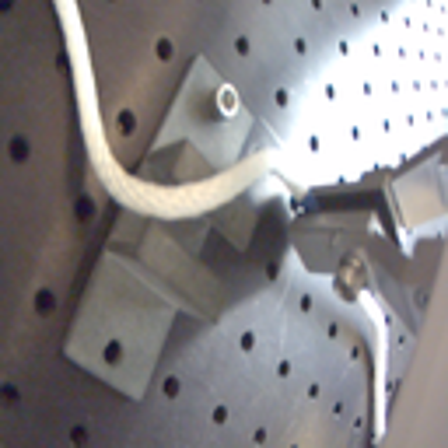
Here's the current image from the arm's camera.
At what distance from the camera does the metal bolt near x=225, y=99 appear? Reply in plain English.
From the lens, the metal bolt near x=225, y=99 is about 13 cm away.
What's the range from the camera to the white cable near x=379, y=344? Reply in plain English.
The depth of the white cable near x=379, y=344 is 20 cm.
